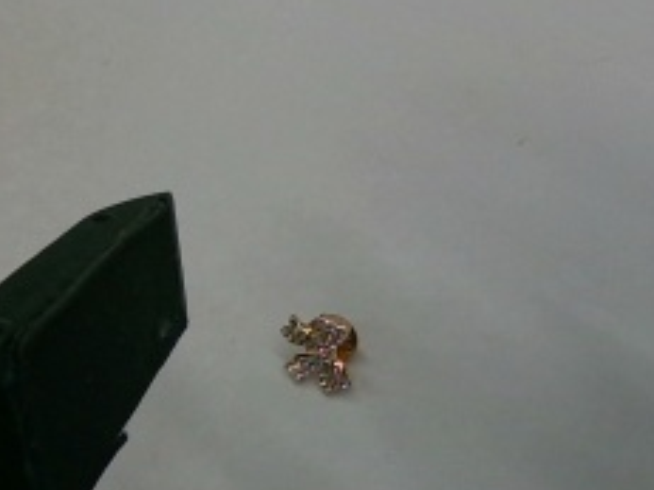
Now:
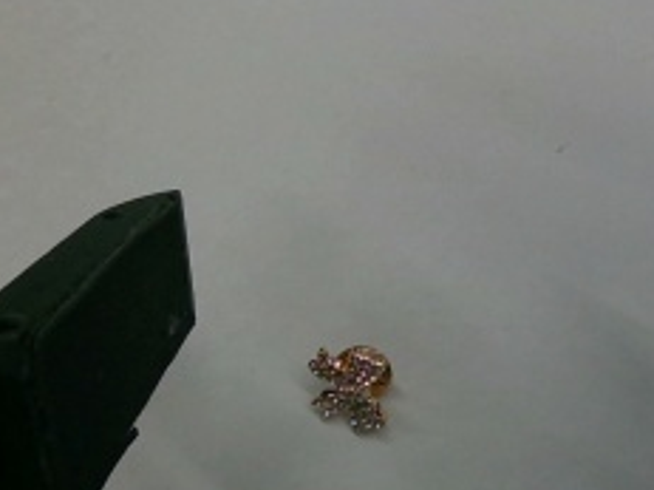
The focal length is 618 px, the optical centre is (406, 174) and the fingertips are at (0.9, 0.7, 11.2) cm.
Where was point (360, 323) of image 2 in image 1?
[334, 299]
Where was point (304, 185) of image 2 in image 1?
[286, 177]
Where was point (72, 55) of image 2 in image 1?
[73, 62]
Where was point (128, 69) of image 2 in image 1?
[126, 75]
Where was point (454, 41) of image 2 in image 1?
[433, 51]
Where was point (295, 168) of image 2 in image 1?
[279, 163]
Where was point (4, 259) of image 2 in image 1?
[10, 245]
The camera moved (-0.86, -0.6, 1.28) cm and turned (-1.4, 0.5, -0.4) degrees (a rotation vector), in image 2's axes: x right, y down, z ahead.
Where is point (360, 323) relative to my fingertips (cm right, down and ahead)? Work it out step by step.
In image 1: (334, 299)
Lens distortion: small
With the camera's turn undone = (334, 299) rotated by (1.4, -0.5, 0.4) degrees = (328, 283)
Disparity in y = 283 - 323 = -40 px
Pixels from centre = 283 - 174 = 109 px
Depth = (focal length * move down - pixels from centre * move ahead) / disparity = (618 * (-0.6) - 109 * 1.28) / (-40) = (-370.8 - 139.52) / (-40) = -510.32 / (-40) = 12.8 cm
Right of the camera = (x - centre x) * depth / focal length = (360 - 406) * 12.8 / 618 = -1.0 cm
Down from the camera = (y - centre y) * depth / focal length = (323 - 174) * 12.8 / 618 = 3.1 cm
From the fingertips = (right, down, depth) - fingertips = (-1.0, 3.1, 12.8) - (0.9, 0.7, 11.2) = (-1.9, 2.4, 1.6) cm
Between the fingers? no
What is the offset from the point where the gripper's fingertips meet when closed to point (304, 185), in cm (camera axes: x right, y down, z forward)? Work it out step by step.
In image 1: (286, 177)
Lens distortion: small
With the camera's turn undone = (286, 177) rotated by (1.4, -0.5, 0.4) degrees = (280, 161)
Disparity in x = 280 - 304 = -24 px
Pixels from centre = 280 - 406 = -126 px
Depth = (focal length * move right - pixels from centre * move ahead) / disparity = (618 * (-0.86) - (-126) * 1.28) / (-24) = (-531.48 - (-161.28)) / (-24) = -370.2 / (-24) = 15.4 cm
Right of the camera = (x - centre x) * depth / focal length = (304 - 406) * 15.4 / 618 = -2.5 cm
Down from the camera = (y - centre y) * depth / focal length = (185 - 174) * 15.4 / 618 = 0.3 cm
From the fingertips = (right, down, depth) - fingertips = (-2.5, 0.3, 15.4) - (0.9, 0.7, 11.2) = (-3.4, -0.4, 4.2) cm
Between the fingers? no
